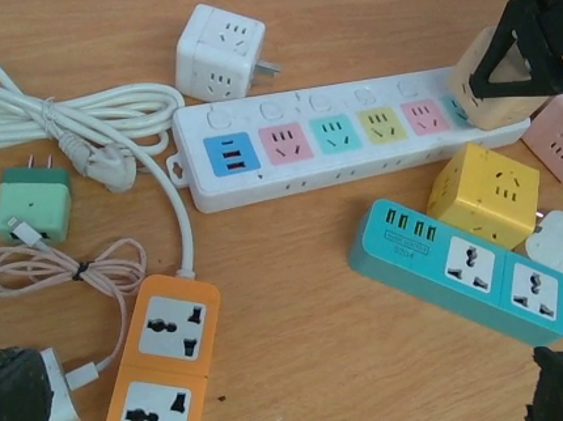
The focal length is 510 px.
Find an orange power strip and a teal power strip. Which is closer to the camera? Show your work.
Orange power strip: at (148, 391), depth: about 27.6 cm
Teal power strip: at (470, 271), depth: about 35.5 cm
Compare the depths: 27.6 < 35.5
Closer: orange power strip
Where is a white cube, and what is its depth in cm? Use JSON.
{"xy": [219, 51], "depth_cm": 37.8}
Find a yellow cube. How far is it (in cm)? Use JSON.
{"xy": [482, 195], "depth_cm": 35.4}
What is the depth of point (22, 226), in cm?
30.8
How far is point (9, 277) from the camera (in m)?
0.323
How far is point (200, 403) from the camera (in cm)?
27.8
